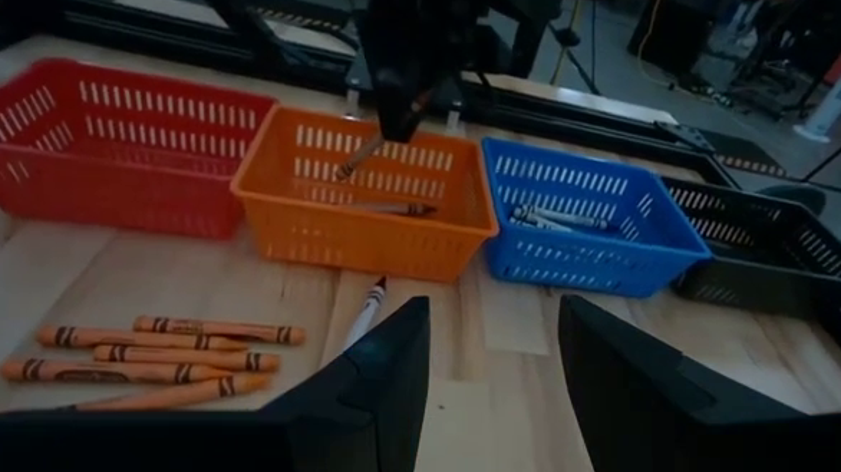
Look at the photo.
Suppose the image is cut in two down the middle and only the right piece is saved. Is the crayon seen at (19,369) in the saved piece?
Answer: no
If the red basket seen at (118,145) is the target, which direction of camera turn would correct the aim, right or left?
Answer: left
